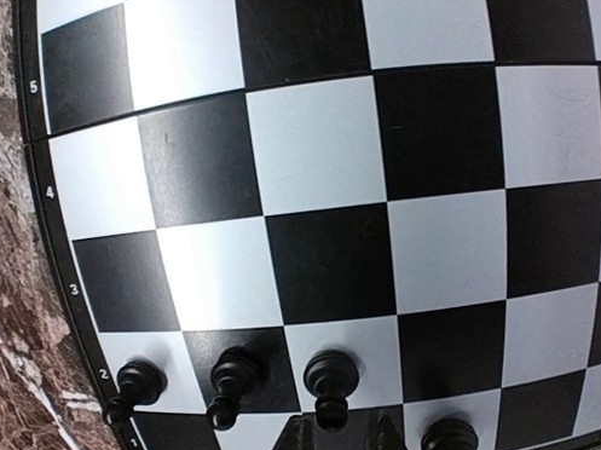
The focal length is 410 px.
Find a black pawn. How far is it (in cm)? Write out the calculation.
Location: (330, 378)
Edges: (308, 391), (353, 391)
Span in the image = 353 - 308 = 45 px
Physical span ≈ 1.3 cm
Depth = focal length * physical span / span in the image = 410 * 1.3 / 45 = 11.8 cm
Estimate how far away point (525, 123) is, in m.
0.098
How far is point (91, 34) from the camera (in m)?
0.094
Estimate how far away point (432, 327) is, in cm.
11.1
